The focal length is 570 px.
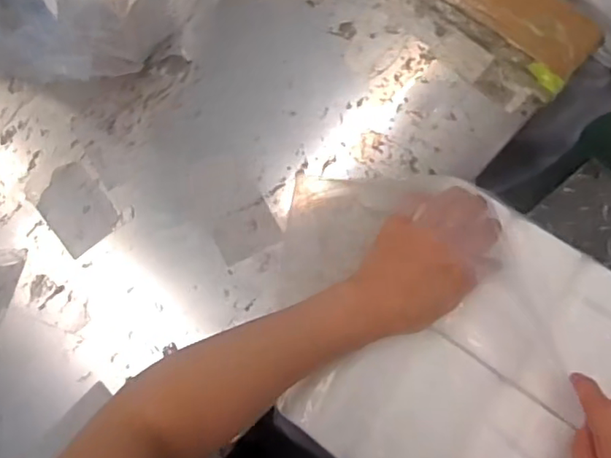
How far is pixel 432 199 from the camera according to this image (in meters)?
0.506

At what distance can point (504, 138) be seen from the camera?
728mm

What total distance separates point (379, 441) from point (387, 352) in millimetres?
65

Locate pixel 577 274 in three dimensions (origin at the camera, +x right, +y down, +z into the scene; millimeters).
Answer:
(214, 33, 516)

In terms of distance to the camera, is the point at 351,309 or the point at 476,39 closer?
the point at 351,309

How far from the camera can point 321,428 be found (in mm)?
468

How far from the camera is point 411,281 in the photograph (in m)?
0.455

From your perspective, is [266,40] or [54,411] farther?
[266,40]

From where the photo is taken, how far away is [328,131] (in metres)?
0.694

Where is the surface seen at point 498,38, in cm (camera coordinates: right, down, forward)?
(24.2, -24.8, 75.7)

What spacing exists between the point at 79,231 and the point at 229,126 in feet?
0.715

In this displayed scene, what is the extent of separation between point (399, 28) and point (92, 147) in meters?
0.425

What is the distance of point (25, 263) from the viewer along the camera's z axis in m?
0.607

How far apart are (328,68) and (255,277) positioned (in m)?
0.281

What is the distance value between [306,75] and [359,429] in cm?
42.0

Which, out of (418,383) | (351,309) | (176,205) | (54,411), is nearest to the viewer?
(351,309)

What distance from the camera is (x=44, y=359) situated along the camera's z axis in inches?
23.07

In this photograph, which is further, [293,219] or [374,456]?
[293,219]

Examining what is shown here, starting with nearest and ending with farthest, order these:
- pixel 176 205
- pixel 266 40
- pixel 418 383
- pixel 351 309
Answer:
pixel 351 309 < pixel 418 383 < pixel 176 205 < pixel 266 40

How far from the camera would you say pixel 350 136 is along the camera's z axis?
27.52 inches

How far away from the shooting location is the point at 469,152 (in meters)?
0.715

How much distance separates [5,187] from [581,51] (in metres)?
0.737

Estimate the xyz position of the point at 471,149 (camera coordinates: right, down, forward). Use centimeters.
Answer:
(19.3, -9.8, 71.7)
